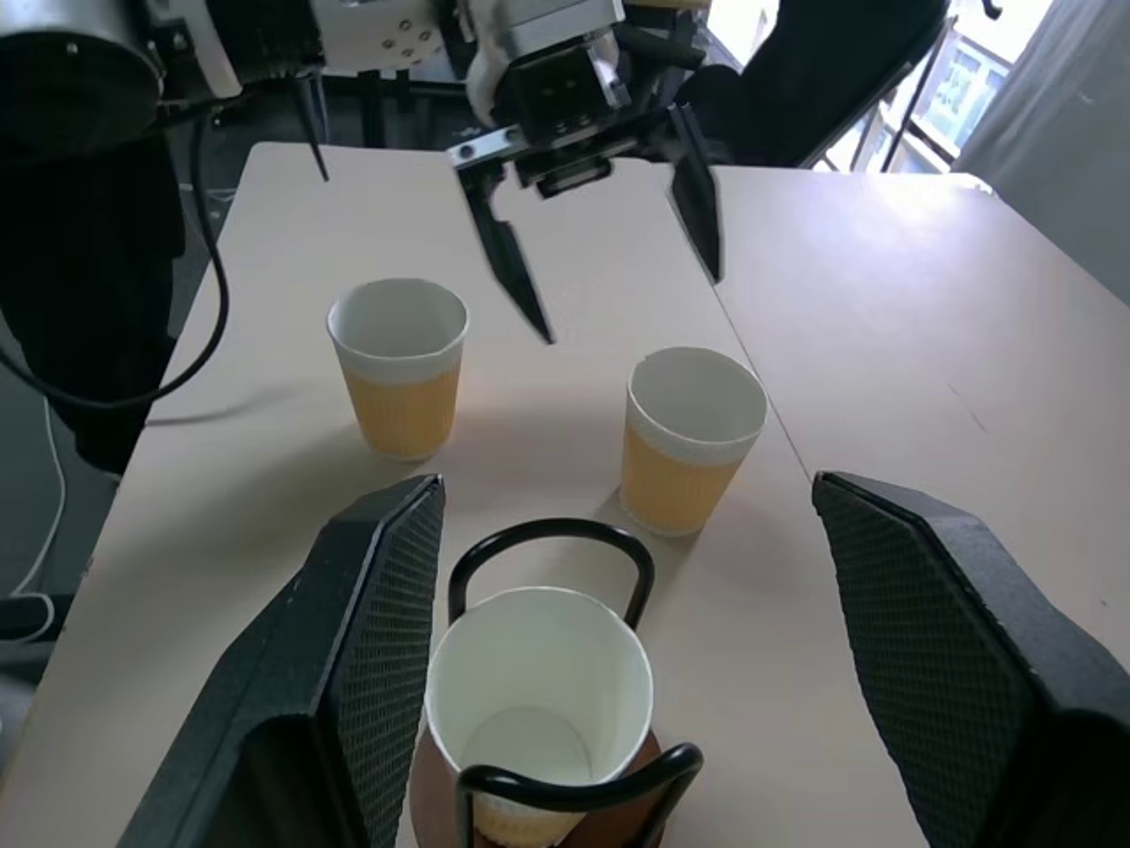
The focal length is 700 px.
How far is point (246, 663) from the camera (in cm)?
6.3
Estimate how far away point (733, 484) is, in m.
0.426
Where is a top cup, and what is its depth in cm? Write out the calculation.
Location: (398, 331)
Endpoints: (397, 280), (397, 458)
Size in pixels = 458 − 280 = 178 px
True size ≈ 10.2 cm
Depth = focal length × true size / size in pixels = 700 × 10.2 / 178 = 40.1 cm
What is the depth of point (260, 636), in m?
0.065
